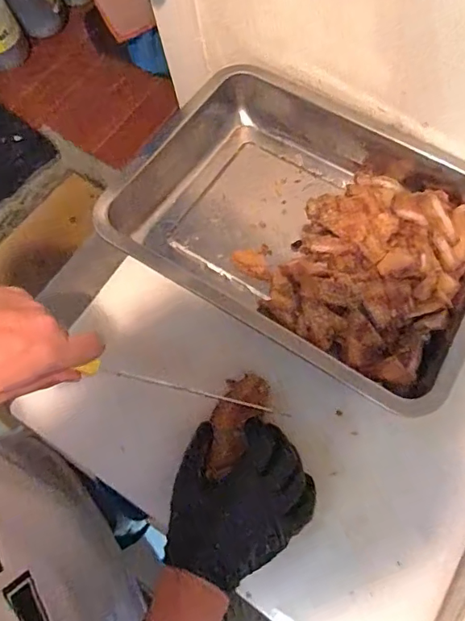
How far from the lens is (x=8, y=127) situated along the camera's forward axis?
3.966ft

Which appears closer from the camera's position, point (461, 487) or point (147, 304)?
point (461, 487)

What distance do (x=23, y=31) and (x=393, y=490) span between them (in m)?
1.408

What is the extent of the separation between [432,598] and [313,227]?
0.385 m

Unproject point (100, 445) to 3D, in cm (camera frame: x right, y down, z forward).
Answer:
(-12.9, 13.2, 49.9)

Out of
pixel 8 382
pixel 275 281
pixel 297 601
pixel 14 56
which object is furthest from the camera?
pixel 14 56

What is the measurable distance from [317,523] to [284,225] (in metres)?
0.319

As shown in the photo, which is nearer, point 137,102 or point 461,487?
point 461,487

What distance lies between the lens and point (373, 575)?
450 mm

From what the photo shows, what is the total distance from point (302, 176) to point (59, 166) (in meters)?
0.872

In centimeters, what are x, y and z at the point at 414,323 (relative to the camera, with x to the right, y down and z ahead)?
(18.8, 1.3, 48.9)

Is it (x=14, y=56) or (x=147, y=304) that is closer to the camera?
(x=147, y=304)

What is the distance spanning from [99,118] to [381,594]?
4.346 ft

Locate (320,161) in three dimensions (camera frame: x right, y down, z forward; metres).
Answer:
(0.111, -0.187, 0.591)

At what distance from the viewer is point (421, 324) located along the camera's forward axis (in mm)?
484

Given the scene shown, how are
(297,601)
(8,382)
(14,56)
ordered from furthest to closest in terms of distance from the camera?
(14,56) → (297,601) → (8,382)

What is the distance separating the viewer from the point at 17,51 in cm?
127.9

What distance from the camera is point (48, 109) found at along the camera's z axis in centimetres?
135.7

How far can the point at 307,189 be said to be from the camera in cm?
58.0

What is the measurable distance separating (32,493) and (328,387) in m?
0.290

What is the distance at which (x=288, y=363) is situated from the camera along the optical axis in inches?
19.63

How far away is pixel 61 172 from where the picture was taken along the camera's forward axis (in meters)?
1.259

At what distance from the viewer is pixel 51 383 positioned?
0.432 meters
